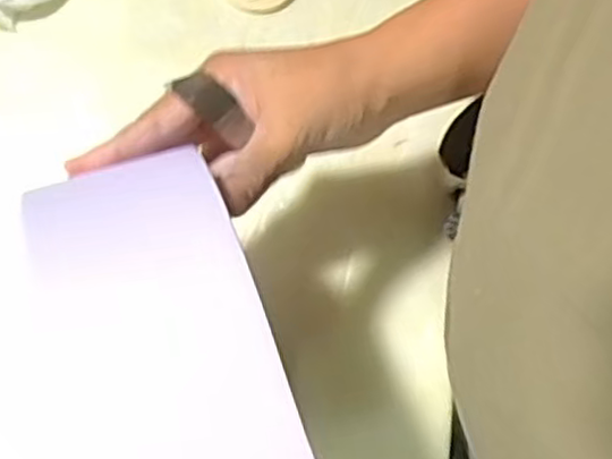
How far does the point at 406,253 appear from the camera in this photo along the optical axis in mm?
461

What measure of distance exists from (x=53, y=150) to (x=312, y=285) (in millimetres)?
183

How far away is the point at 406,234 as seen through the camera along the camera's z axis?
46.5 centimetres

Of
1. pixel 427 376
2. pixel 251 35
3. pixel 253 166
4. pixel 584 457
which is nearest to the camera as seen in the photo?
pixel 584 457

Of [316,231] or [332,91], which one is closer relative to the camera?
[332,91]

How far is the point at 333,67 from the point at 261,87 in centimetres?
3.2

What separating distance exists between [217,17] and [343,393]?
0.817 feet

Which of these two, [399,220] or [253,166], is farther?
[399,220]

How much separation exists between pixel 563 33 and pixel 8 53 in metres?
0.391

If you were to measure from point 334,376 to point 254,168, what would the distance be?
0.171 m

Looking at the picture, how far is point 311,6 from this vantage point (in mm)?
498

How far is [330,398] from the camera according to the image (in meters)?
0.435

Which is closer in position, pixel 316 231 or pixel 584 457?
pixel 584 457

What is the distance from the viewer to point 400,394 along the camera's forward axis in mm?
437

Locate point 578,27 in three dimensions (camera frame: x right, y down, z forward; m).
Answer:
(0.072, -0.053, 0.202)

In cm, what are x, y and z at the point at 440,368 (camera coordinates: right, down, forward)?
(7.6, 7.8, 44.1)

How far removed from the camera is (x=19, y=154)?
47.5 centimetres

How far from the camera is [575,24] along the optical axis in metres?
0.205

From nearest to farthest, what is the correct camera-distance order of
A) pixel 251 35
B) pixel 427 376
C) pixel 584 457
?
pixel 584 457
pixel 427 376
pixel 251 35

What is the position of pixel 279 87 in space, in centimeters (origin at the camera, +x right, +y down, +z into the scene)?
(-1.1, -5.9, 31.9)

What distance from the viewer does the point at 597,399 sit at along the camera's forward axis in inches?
8.18

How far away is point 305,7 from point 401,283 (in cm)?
19.1

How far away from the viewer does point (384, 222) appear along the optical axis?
46.5cm
